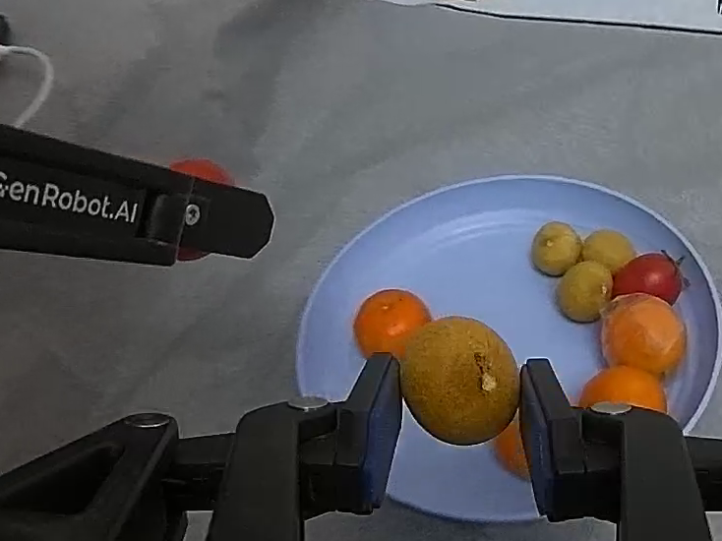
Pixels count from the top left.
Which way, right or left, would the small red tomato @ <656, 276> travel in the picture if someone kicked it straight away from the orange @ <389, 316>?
right
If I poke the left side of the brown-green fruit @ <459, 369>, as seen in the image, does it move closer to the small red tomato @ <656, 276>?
yes
